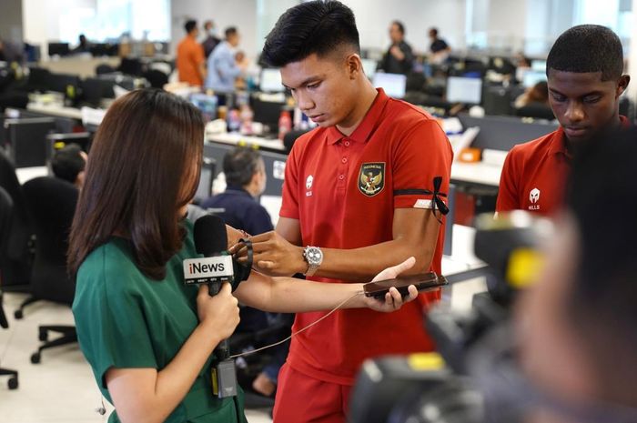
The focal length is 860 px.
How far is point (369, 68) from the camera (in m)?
11.18
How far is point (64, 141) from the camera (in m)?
5.94
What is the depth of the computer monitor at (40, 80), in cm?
1025.8
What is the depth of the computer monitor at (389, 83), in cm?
925.8
